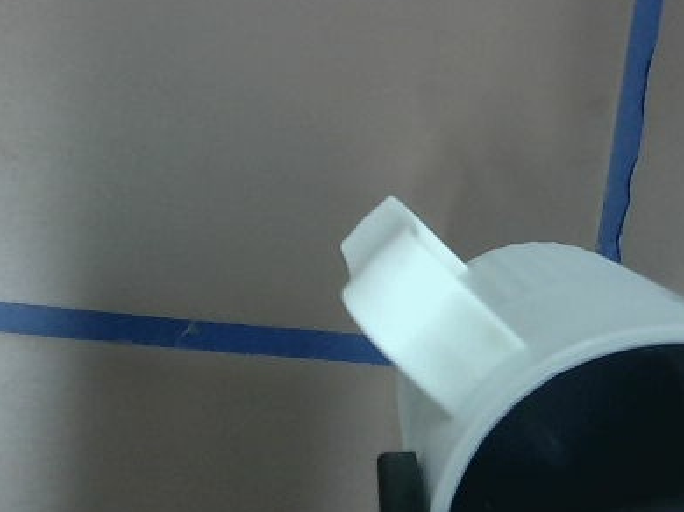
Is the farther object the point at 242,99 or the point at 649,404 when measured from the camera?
the point at 242,99

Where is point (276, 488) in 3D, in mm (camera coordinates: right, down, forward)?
(-22, 79, 282)

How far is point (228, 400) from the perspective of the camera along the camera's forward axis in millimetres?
276

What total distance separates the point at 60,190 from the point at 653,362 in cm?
18.7

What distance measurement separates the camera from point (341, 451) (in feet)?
0.93

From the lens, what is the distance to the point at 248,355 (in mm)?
274

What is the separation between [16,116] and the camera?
259mm

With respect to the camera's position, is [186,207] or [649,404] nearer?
[649,404]

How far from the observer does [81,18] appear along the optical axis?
256 millimetres

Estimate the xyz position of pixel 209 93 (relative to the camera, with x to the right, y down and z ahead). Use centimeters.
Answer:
(-4.3, -5.3, 26.2)

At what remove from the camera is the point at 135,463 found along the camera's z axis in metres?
0.28

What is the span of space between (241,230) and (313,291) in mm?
32

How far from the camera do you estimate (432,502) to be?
13.8 centimetres

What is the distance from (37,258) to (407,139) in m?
0.13

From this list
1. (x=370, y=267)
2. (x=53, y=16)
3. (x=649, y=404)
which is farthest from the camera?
(x=53, y=16)

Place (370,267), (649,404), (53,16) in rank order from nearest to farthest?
1. (370,267)
2. (649,404)
3. (53,16)

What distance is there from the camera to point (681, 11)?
27.0cm

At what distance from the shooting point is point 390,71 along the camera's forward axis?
10.46 inches

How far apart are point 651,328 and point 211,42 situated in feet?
0.57

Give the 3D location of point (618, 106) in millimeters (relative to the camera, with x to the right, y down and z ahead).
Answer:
(94, -51, 273)

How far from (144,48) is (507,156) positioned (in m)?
0.12

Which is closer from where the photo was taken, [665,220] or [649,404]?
[649,404]

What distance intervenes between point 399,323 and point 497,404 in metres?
0.02
